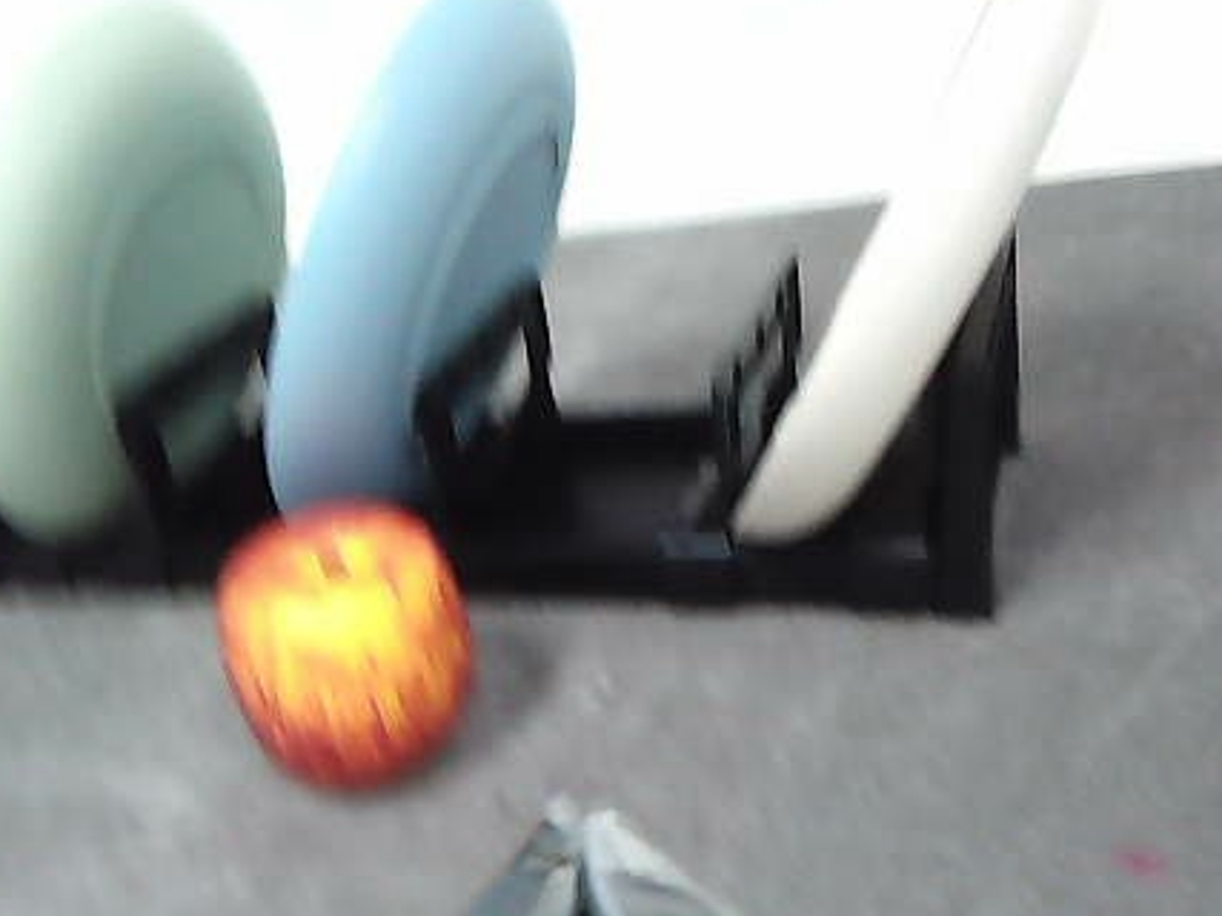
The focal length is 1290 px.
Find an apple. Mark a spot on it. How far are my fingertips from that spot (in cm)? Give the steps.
Where the fingertips would meet: pixel (582, 845), depth ≈ 13.4 cm
Apple: pixel (347, 645), depth ≈ 33.6 cm
Forward = object depth - fingertip depth = 33.6 - 13.4 = 20.2 cm
Right of the fingertips ≈ -6.2 cm
Down from the fingertips ≈ -1.3 cm
Distance = √(forward² + right² + down²) = √(20.2² + (-6.2)² + (-1.3)²) = 21.2 cm
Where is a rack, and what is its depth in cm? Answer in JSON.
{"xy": [619, 502], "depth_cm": 48.0}
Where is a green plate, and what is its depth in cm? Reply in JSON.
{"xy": [107, 259], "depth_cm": 42.2}
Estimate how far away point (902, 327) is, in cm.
31.1
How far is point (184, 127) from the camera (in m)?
0.437
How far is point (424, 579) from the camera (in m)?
0.351
